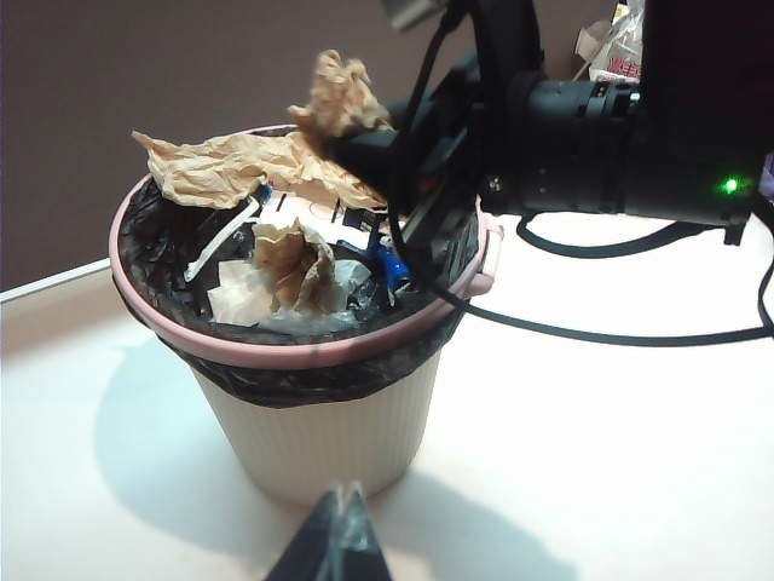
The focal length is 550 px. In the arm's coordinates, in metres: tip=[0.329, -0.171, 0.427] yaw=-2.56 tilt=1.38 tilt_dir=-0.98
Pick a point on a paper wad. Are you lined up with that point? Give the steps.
Paper wad: at (341, 98)
Spot straight below the gripper: below the picture
Error right in the picture ≈ -0.024 m
Error up in the picture ≈ 0.231 m
Picture right, in the arm's axes = (cos(yaw), sin(yaw)) = (cos(-2.56), sin(-2.56)) = (-0.836, -0.549)
Picture up, in the arm's axes = (-sin(yaw), cos(yaw)) = (0.549, -0.836)
Move = error right × picture right + error up × picture up = -0.024 × (-0.836, -0.549) + 0.231 × (0.549, -0.836) = (0.147, -0.180) m
New position = tip + move = (0.329, -0.171) + (0.147, -0.180) = (0.476, -0.351) m
Length of the move = √(0.147² + (-0.180)²) = 0.232 m
Lined up (within 0.02 m)? 0.232 ≥ 0.02, so no
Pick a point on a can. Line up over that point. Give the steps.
Can: at (328, 437)
Spot straight below the gripper: below the picture
Error right in the picture ≈ -0.042 m
Error up in the picture ≈ 0.184 m
Picture right, in the arm's axes = (cos(yaw), sin(yaw)) = (cos(-2.56), sin(-2.56)) = (-0.836, -0.549)
Picture up, in the arm's axes = (-sin(yaw), cos(yaw)) = (0.549, -0.836)
Move = error right × picture right + error up × picture up = -0.042 × (-0.836, -0.549) + 0.184 × (0.549, -0.836) = (0.136, -0.131) m
New position = tip + move = (0.329, -0.171) + (0.136, -0.131) = (0.465, -0.302) m
Length of the move = √(0.136² + (-0.131)²) = 0.189 m
Lined up to begin with (within 0.02 m)? 0.189 ≥ 0.02, so no
